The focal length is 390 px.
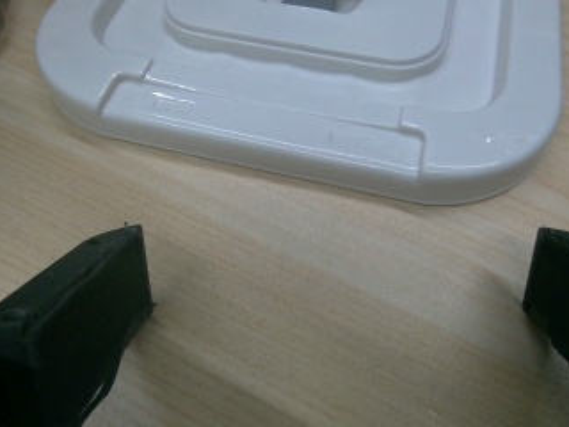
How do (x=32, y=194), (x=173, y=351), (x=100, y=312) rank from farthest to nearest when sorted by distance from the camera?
1. (x=32, y=194)
2. (x=173, y=351)
3. (x=100, y=312)

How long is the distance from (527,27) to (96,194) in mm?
147

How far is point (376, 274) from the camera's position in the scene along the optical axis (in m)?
0.100

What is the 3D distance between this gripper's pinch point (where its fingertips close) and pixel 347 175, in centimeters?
1.8

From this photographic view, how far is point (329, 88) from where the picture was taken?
0.403 feet

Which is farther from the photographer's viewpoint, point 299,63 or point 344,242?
point 299,63

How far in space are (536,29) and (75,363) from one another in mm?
157

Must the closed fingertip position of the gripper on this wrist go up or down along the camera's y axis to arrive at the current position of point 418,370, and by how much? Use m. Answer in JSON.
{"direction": "down", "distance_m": 0.030}

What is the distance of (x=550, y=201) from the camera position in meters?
0.107

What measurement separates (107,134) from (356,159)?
7.7 cm

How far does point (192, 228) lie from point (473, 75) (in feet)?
0.331

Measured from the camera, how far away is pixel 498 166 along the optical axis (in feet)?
0.328

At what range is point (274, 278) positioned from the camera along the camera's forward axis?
0.330 feet

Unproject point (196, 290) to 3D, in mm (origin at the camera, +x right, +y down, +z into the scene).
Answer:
(-22, 20, 100)

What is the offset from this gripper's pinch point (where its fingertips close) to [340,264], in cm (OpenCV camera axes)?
(0.1, 0.7, -1.0)

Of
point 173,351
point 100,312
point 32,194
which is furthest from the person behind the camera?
point 32,194

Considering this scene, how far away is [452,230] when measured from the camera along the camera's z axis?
104 millimetres

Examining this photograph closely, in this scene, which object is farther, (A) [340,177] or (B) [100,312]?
(A) [340,177]

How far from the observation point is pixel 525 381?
0.283ft

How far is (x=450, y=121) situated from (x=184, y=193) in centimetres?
7.9

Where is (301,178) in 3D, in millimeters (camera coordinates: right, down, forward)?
(5, -10, 114)

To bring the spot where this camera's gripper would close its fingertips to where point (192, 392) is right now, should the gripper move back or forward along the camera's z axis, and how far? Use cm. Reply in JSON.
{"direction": "back", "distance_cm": 2.3}

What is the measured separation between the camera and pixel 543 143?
0.337 ft

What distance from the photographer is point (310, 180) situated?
0.372ft

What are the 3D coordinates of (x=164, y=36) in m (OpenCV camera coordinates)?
(-0.041, -0.061, 0.135)

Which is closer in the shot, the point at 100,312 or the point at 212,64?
the point at 100,312

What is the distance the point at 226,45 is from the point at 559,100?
104mm
